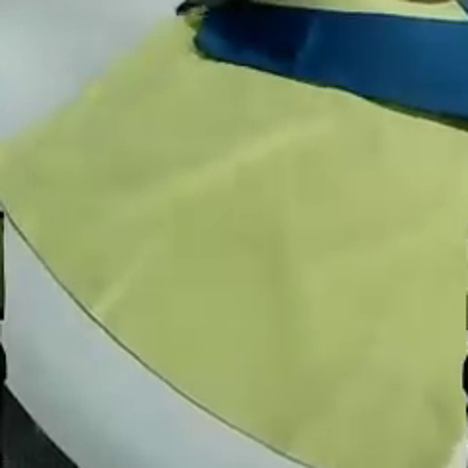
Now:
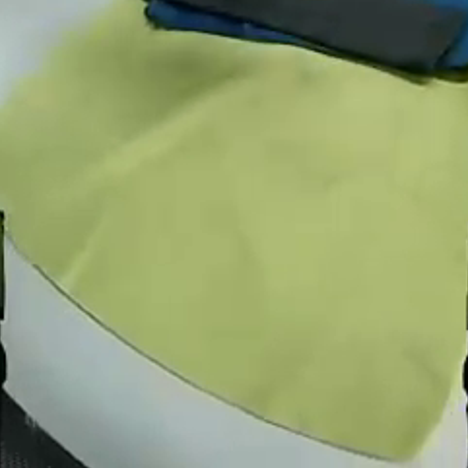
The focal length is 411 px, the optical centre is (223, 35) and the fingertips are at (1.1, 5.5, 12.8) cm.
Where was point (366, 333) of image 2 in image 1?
[390, 378]
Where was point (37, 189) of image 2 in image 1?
[75, 212]
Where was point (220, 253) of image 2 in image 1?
[256, 294]
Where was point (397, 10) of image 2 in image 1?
[444, 61]
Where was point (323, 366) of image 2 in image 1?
[347, 407]
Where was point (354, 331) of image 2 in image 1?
[380, 376]
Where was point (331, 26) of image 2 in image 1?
[378, 72]
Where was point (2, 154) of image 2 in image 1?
[38, 171]
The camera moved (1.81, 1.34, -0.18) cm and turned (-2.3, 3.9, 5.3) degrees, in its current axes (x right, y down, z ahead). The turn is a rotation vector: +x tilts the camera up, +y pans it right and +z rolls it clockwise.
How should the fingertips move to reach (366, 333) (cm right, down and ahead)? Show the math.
Same point in image 1: (390, 378)
Lens distortion: too large to triangulate
Estimated depth ≈ 14.4 cm
Right of the camera ≈ 6.5 cm
Down from the camera ≈ 13.7 cm
From the fingertips = (right, down, depth) − fingertips = (6.5, 13.7, 14.4) − (1.1, 5.5, 12.8) = (5.4, 8.2, 1.6) cm
Would the fingertips close on that exact spot? no
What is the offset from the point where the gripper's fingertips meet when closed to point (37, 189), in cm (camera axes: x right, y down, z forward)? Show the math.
Same point in image 1: (75, 212)
Lens distortion: too large to triangulate
Estimated depth ≈ 24.1 cm
Right of the camera ≈ -12.5 cm
Down from the camera ≈ 10.3 cm
From the fingertips = (right, down, depth) − fingertips = (-12.5, 10.3, 24.1) − (1.1, 5.5, 12.8) = (-13.6, 4.8, 11.3) cm
Would the fingertips close on that exact spot? no
